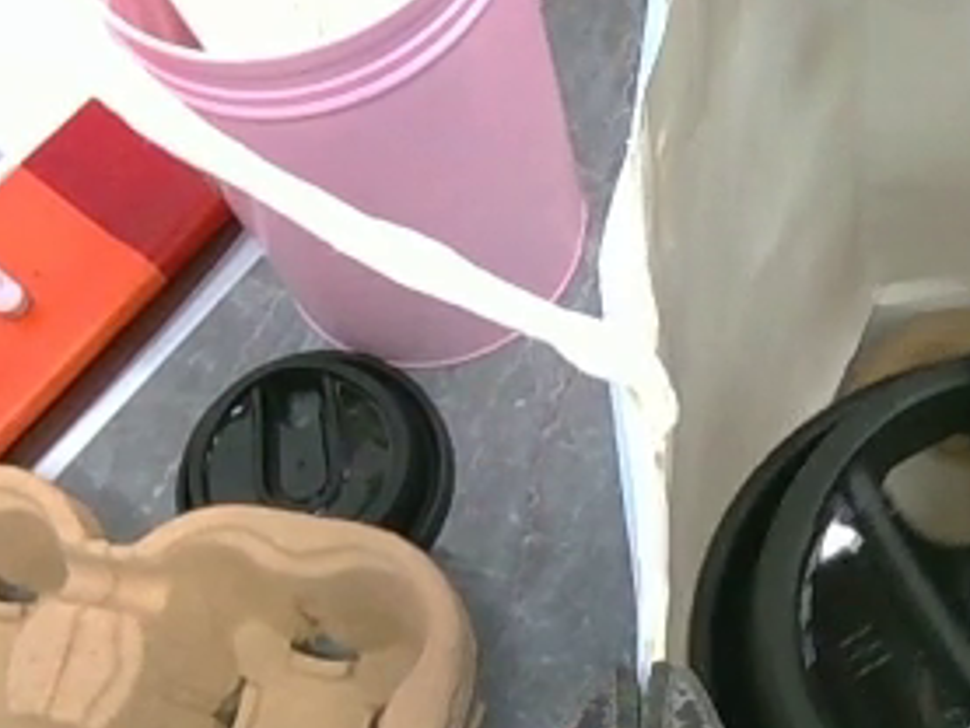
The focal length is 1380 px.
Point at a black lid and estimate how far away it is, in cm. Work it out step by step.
Pixel: (323, 432)
Endpoints: (201, 422), (454, 459)
Size in the image = √((454 - 201)² + (459 - 422)²) = 256 px
True size ≈ 8.3 cm
Distance from the camera = focal length × true size / size in the image = 1380 × 8.3 / 256 = 44.7 cm
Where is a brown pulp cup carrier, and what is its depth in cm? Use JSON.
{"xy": [229, 694], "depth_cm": 40.4}
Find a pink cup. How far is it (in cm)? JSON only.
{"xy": [432, 120], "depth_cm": 34.9}
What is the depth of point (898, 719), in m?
0.166
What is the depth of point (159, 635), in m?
0.379
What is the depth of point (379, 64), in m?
0.325
